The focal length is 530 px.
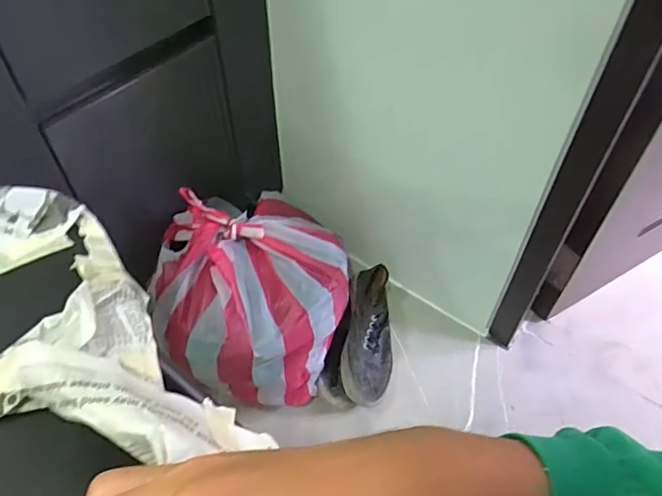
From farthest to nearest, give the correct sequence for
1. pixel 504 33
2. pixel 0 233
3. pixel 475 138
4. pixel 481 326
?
pixel 481 326 > pixel 475 138 > pixel 504 33 > pixel 0 233

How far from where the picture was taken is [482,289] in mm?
961

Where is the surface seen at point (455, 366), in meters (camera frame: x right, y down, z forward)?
(0.226, 0.217, 0.962)

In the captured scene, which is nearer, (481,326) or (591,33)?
(591,33)

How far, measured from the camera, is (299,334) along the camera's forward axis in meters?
0.777

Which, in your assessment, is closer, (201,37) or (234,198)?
(201,37)

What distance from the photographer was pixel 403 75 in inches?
34.42

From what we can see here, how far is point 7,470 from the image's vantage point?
0.925ft

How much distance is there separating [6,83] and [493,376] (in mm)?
864

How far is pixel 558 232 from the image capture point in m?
0.754

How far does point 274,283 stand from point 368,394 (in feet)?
0.886

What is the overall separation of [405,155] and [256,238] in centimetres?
32.3

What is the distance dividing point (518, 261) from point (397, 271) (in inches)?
12.00

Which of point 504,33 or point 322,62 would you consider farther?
point 322,62

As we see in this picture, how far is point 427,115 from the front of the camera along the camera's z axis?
0.874 metres

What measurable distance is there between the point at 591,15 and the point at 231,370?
64.6cm

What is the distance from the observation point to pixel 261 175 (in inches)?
41.05

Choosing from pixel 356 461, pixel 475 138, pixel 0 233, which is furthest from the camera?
pixel 475 138

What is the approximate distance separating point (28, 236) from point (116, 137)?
35.7 centimetres

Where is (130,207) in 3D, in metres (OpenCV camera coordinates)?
(-0.309, -0.062, 0.807)

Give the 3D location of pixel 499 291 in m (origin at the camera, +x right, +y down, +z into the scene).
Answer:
(0.293, 0.076, 0.922)

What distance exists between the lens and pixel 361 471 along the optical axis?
21.1 centimetres

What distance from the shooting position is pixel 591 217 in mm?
821
